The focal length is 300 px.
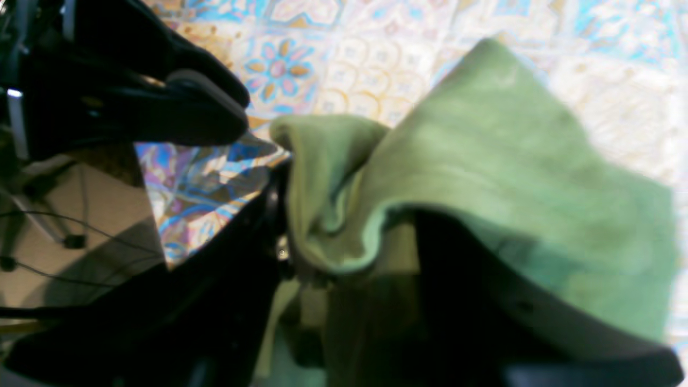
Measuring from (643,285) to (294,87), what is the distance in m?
0.275

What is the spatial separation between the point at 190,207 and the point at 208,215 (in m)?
0.019

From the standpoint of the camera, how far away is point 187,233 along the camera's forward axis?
241mm

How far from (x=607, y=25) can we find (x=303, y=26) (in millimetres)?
250

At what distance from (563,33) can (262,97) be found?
252 mm

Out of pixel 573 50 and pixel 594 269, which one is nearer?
pixel 594 269

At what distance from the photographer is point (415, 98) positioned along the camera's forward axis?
24.2 centimetres

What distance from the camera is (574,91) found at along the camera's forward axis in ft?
0.700

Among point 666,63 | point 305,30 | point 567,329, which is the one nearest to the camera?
point 567,329

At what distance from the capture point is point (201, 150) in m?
0.262

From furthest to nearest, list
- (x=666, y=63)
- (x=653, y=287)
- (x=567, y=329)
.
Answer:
1. (x=666, y=63)
2. (x=653, y=287)
3. (x=567, y=329)

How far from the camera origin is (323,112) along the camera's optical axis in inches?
10.05

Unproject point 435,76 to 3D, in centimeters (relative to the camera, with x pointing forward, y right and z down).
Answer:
(24.3, 7.6, -9.7)

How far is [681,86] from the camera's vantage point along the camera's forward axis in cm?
19.8

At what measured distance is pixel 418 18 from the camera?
262mm

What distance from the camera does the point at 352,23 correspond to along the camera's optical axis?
0.274 m

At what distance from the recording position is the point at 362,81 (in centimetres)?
25.6

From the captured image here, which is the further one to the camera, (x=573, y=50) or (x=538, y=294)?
(x=573, y=50)

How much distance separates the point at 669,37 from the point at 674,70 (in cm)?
2.6

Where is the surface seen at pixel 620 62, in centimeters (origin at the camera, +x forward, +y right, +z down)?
(21.2, 20.2, -9.6)

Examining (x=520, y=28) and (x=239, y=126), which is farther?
(x=520, y=28)

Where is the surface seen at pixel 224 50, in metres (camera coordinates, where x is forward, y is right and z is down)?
(0.294, -0.120, -0.144)

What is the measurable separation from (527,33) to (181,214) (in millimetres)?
319
